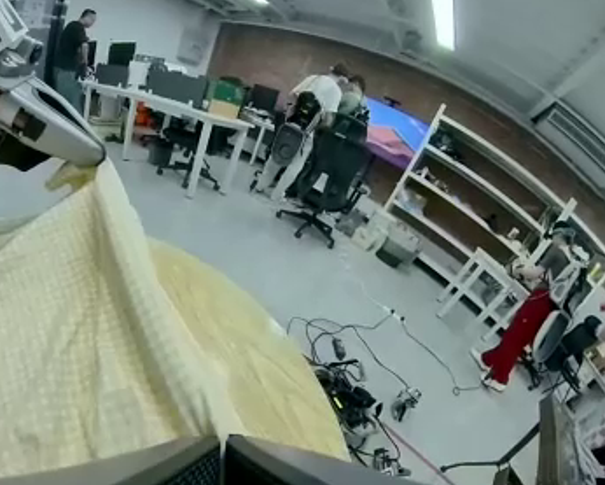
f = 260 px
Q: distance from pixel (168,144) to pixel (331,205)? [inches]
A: 74.5
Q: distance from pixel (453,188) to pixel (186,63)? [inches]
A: 204.1
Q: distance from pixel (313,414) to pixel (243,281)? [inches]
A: 57.8
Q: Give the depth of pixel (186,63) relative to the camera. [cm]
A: 467.3
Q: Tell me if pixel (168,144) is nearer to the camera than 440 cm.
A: Yes
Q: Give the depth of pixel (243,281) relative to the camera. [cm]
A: 162.2
